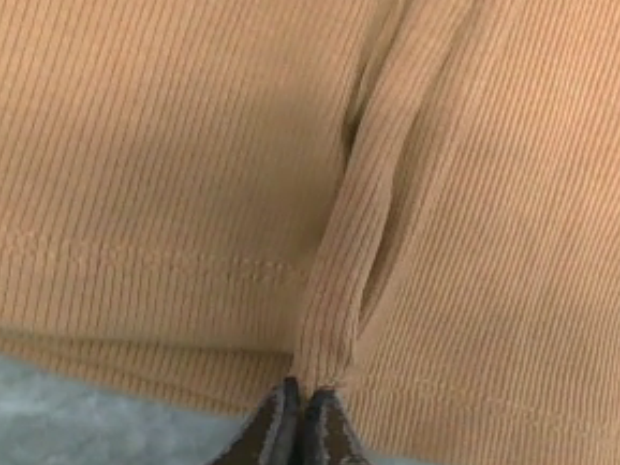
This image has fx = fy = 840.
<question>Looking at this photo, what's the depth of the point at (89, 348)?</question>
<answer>0.153 metres</answer>
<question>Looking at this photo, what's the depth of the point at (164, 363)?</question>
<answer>0.158 metres</answer>
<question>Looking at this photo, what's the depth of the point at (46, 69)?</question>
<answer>0.141 metres</answer>
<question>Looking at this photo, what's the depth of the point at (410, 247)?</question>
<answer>0.165 metres</answer>
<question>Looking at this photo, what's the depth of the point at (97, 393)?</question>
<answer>0.157 metres</answer>
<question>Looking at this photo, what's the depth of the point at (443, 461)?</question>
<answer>0.179 metres</answer>
